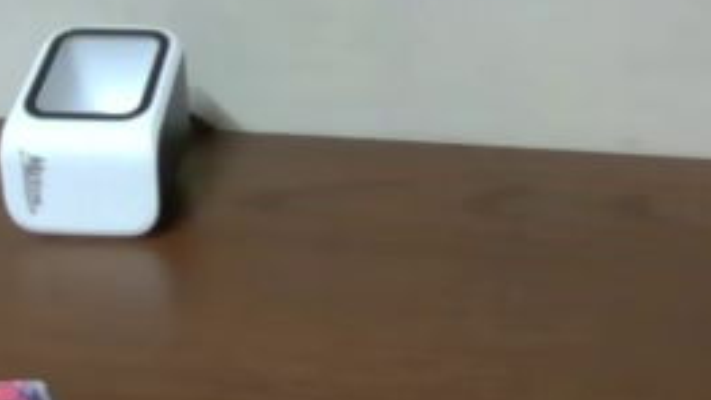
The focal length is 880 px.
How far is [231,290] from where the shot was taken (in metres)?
0.450

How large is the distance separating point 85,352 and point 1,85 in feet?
1.053

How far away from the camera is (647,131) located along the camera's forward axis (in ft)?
1.972

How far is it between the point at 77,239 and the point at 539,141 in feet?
1.034

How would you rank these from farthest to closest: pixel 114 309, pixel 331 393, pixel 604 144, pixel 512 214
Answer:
pixel 604 144, pixel 512 214, pixel 114 309, pixel 331 393

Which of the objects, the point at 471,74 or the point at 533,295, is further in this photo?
the point at 471,74

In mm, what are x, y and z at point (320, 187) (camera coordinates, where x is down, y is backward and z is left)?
(-7, -554, 22)

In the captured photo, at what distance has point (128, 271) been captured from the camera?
467 millimetres

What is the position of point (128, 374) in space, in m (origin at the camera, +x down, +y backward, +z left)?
(0.078, -0.388, 0.101)

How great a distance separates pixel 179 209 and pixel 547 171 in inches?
9.36

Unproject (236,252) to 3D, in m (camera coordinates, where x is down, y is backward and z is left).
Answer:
(0.030, -0.484, 0.065)

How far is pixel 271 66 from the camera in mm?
617

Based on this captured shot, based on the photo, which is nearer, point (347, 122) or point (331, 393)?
point (331, 393)

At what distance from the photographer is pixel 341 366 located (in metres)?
0.394

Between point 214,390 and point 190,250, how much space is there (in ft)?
0.414

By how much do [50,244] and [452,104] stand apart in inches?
11.09

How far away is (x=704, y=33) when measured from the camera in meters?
0.569

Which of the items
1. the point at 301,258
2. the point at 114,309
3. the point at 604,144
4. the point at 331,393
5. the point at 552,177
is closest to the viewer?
the point at 331,393

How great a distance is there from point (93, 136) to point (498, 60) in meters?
0.271

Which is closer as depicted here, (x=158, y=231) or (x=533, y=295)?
(x=533, y=295)

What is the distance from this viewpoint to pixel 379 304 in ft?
1.443

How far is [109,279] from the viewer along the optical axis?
0.458 metres

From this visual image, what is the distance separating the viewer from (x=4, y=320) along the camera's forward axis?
1.394ft
